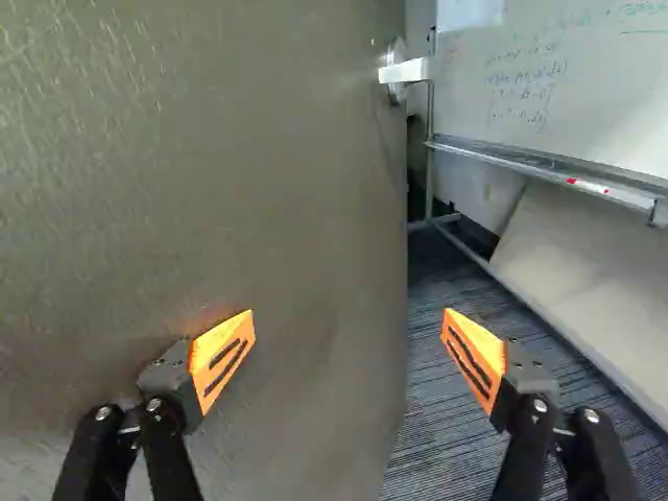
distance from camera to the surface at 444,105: 55.3 inches
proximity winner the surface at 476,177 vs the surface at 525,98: the surface at 525,98
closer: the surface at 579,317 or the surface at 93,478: the surface at 93,478
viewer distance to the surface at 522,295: 46.1 inches
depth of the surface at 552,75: 30.9 inches
